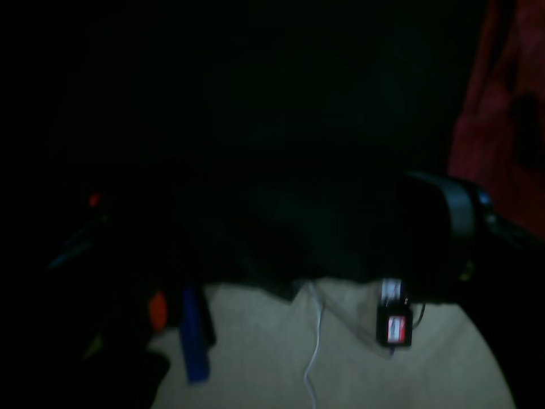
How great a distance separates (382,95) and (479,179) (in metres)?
0.085

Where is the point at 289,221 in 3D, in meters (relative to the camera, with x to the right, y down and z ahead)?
(0.012, 0.011, 0.201)

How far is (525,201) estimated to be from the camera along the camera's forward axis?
195 millimetres

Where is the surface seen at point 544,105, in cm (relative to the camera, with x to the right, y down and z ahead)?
(17.9, -6.5, 19.1)

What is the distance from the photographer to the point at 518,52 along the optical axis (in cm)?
18.9

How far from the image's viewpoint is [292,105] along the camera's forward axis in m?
0.196

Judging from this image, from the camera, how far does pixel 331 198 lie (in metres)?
0.200

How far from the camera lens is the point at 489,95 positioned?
19.1cm

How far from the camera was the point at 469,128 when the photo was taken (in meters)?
0.190

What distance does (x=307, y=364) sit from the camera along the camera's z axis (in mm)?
282

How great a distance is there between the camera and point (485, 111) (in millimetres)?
192

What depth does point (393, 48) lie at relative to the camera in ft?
0.629

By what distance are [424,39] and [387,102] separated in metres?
0.046

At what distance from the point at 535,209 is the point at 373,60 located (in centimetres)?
14.6

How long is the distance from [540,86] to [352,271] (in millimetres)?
173

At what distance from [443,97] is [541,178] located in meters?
0.085

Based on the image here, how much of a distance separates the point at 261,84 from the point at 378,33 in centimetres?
8.1

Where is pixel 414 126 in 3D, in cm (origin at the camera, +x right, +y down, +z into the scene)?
(9.3, -5.1, 19.5)
